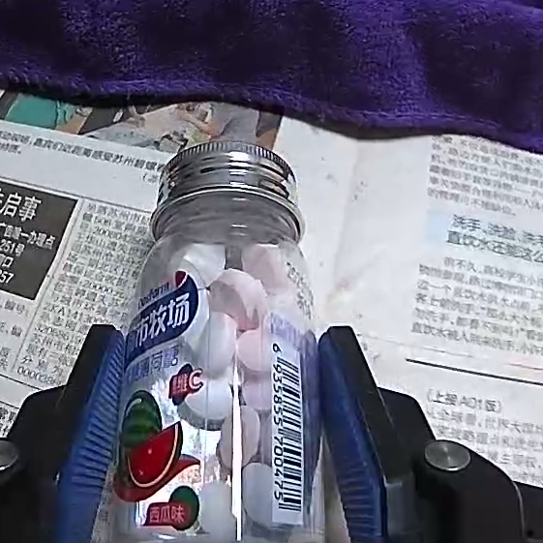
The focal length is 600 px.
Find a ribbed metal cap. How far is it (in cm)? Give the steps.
Position in the image: (222, 165)
Opposite edges: (159, 186), (294, 188)
Size in the image = sqrt((294 - 159)**2 + (188 - 186)**2) = 135 px
True size ~ 2.8 cm
Distance from the camera = focal length * true size / size in the image = 600 * 2.8 / 135 = 12.4 cm
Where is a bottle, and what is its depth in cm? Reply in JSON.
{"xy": [217, 410], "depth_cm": 8.5}
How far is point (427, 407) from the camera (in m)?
0.122
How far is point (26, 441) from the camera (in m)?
0.081
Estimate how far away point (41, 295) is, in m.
0.140
